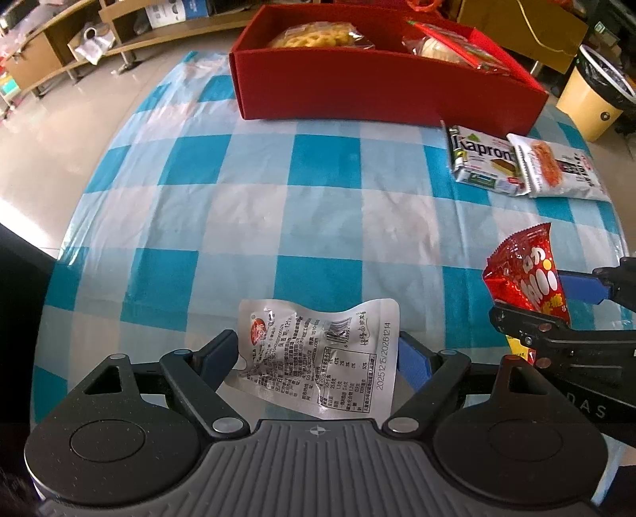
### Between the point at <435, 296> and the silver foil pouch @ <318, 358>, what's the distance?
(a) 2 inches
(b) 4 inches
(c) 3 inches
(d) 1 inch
b

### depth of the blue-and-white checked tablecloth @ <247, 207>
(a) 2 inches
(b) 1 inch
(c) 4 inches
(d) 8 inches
d

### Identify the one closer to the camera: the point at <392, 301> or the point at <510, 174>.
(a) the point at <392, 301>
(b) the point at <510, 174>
a

